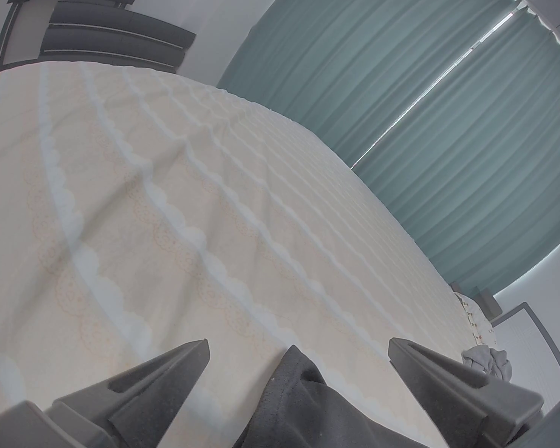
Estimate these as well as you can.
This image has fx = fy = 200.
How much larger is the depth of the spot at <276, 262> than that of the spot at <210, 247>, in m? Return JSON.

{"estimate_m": 0.035}

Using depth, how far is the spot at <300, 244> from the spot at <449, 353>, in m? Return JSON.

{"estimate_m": 0.497}

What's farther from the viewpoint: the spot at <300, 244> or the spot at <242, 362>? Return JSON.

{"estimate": "spot at <300, 244>"}

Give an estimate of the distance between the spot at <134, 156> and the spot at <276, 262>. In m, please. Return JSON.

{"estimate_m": 0.174}

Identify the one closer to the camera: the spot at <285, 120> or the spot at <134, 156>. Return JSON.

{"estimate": "spot at <134, 156>"}

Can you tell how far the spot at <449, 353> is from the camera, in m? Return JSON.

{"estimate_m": 0.315}

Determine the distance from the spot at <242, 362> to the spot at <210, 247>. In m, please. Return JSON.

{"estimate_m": 0.090}

